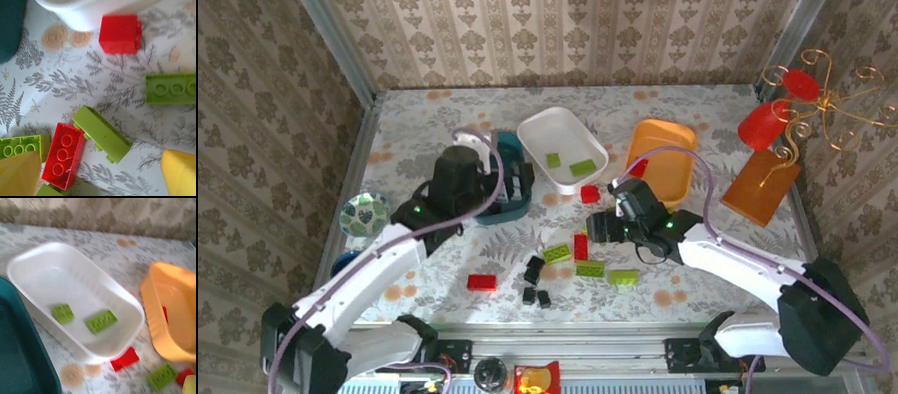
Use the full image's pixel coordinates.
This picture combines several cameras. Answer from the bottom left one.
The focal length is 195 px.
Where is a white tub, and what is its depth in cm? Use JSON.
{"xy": [120, 303], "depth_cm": 40.2}
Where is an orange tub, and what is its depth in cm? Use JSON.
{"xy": [180, 316], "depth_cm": 48.9}
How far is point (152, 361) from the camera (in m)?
0.394
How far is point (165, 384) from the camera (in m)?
0.359
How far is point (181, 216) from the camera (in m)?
0.644
